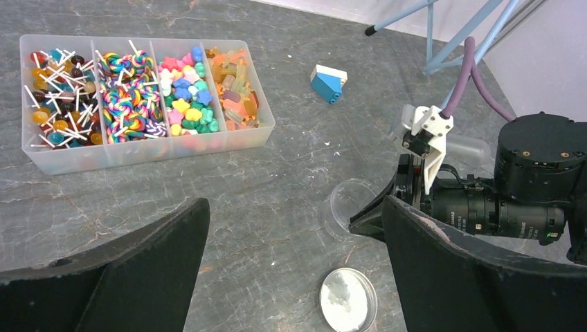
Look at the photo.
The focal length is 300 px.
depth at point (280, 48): 59 centimeters
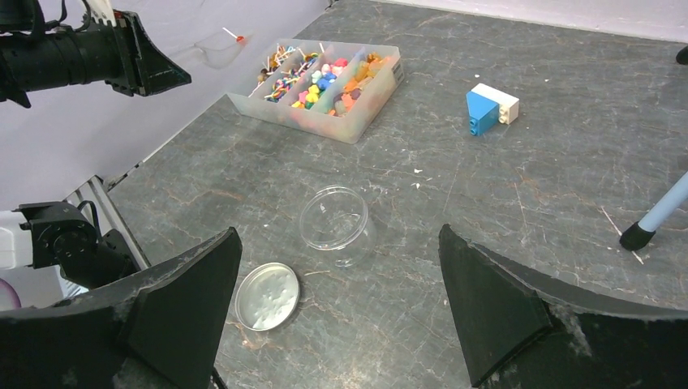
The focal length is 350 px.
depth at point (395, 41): 67 centimeters
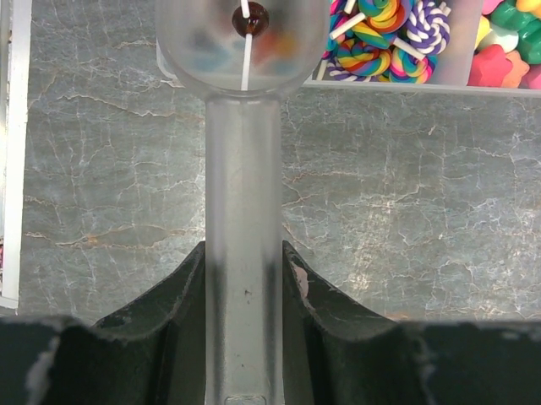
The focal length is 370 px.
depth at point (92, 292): 27 centimeters
